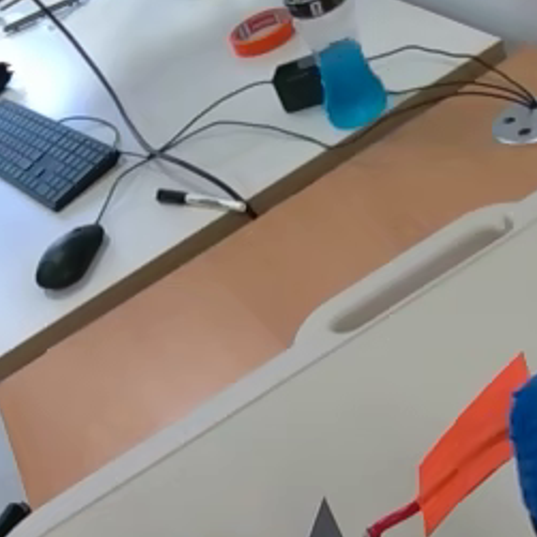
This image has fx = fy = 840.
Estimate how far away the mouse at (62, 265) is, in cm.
96.7
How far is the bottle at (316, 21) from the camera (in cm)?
84.0
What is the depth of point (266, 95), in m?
1.048
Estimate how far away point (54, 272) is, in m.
0.922
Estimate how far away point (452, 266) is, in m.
0.428
